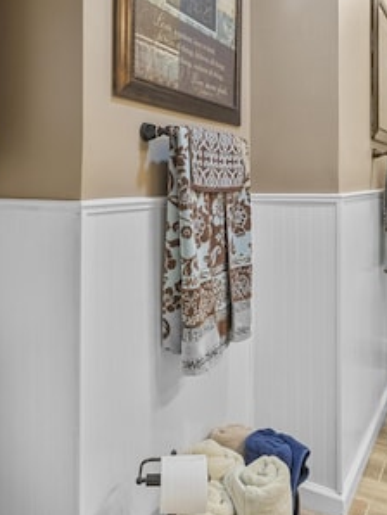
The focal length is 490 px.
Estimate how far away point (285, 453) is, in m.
1.499
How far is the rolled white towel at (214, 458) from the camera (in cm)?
147.0
